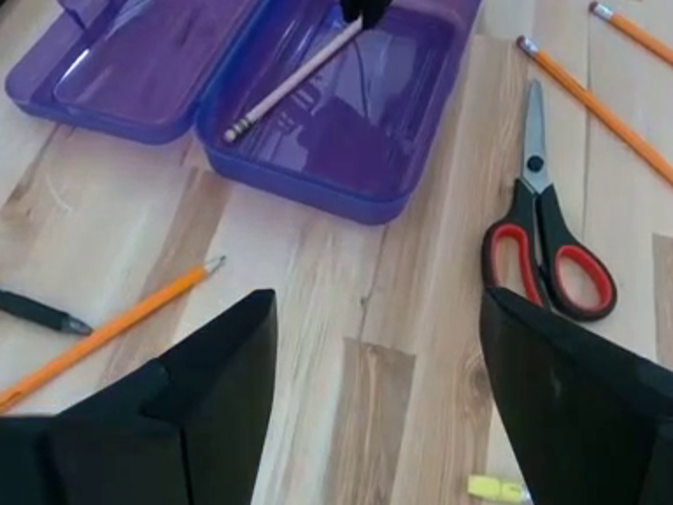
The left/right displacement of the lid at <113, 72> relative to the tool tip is seven inches left.
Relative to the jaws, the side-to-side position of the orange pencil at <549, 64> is six inches right.
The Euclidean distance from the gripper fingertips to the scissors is ten inches.
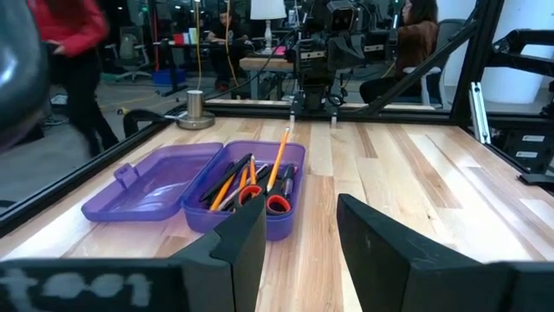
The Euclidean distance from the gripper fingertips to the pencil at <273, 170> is twelve inches.
